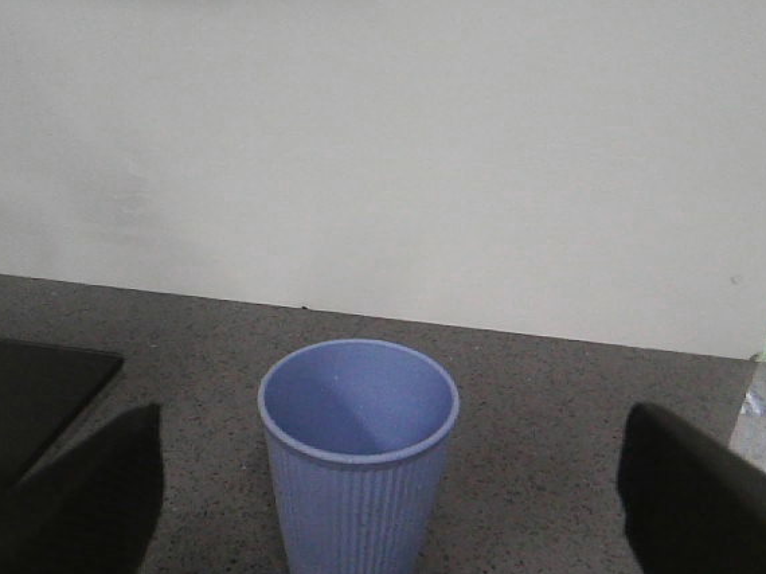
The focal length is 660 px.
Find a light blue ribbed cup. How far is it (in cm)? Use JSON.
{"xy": [359, 412], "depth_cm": 31.4}
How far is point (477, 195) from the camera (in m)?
0.492
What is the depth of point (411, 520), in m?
0.262
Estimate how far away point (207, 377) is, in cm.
45.3
